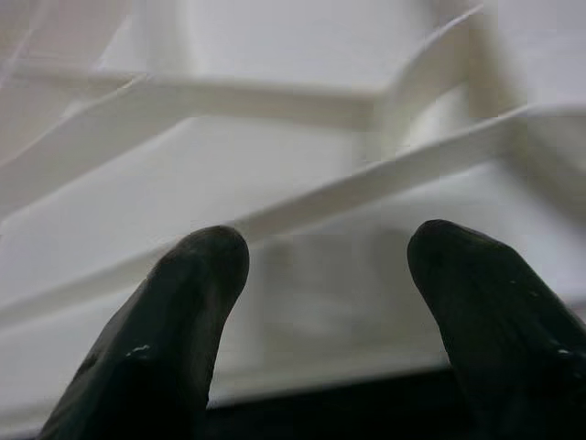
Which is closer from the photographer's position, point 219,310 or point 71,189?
point 219,310

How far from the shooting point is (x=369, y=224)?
118mm

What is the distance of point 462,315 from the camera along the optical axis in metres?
0.072

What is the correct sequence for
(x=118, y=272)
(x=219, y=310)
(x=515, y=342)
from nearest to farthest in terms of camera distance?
(x=515, y=342) → (x=219, y=310) → (x=118, y=272)

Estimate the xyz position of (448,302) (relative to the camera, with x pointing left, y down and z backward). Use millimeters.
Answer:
(-31, 18, -78)

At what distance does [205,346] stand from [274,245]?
0.200 feet

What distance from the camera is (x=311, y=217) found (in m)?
0.124

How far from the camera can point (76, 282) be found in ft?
0.536

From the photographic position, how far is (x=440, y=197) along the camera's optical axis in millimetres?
112

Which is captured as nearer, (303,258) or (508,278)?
(508,278)

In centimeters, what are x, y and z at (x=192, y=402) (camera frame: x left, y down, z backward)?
(1.9, 3.2, -6.5)

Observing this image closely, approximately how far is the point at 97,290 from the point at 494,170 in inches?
6.26

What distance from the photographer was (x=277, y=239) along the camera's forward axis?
12.8 centimetres

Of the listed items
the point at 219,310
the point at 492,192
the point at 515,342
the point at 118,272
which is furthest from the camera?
the point at 118,272

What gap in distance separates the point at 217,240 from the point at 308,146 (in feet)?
0.195

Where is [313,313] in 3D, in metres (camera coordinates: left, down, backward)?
(-0.005, 0.031, -0.120)

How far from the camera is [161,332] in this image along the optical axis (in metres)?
0.059

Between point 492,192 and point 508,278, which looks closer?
point 508,278

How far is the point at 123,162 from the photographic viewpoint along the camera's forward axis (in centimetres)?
16.7

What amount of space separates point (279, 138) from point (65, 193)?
115 mm

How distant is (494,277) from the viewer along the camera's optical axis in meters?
0.066

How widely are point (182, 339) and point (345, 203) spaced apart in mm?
72
